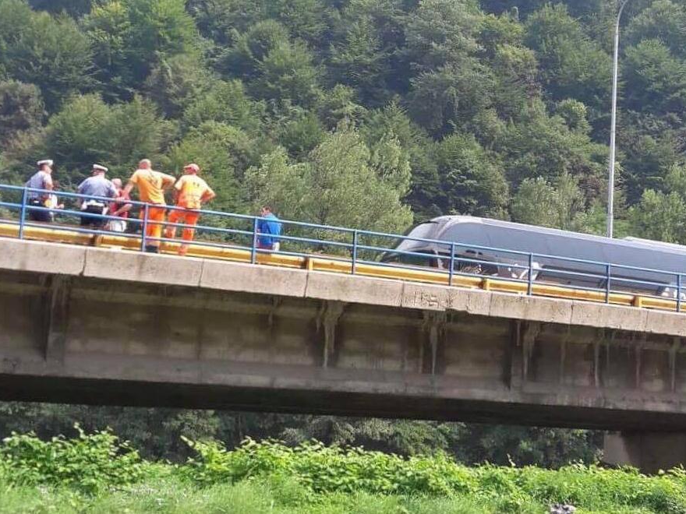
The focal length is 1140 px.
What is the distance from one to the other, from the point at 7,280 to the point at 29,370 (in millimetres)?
1384

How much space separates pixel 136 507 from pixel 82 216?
15.8 ft

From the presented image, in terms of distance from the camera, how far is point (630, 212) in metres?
67.0

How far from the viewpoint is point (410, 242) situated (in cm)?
2954

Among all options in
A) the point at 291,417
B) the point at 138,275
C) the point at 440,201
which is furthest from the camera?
the point at 440,201

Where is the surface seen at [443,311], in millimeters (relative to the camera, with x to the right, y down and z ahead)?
(1710, 918, 19333)

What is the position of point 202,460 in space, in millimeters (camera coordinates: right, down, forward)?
(-2004, 2904, 16245)

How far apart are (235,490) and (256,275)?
404 cm

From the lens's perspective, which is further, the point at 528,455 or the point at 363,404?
the point at 528,455

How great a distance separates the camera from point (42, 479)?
14529 millimetres

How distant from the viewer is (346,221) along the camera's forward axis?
45251 millimetres

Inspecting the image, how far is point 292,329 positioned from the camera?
19.2 m

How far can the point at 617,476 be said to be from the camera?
19.4 meters

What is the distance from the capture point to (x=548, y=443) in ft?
148

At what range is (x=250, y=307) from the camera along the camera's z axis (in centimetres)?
1864

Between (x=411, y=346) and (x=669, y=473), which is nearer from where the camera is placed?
(x=411, y=346)

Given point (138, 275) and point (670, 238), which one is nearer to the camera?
point (138, 275)

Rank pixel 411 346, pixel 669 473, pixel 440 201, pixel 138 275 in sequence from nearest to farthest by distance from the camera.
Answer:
pixel 138 275 < pixel 411 346 < pixel 669 473 < pixel 440 201

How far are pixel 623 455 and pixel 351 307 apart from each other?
13112mm

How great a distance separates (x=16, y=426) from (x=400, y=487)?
1238 inches

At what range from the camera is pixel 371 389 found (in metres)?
19.8

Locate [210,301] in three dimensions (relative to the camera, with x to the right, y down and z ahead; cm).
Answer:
(-212, 71, 1829)

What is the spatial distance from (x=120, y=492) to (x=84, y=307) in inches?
157
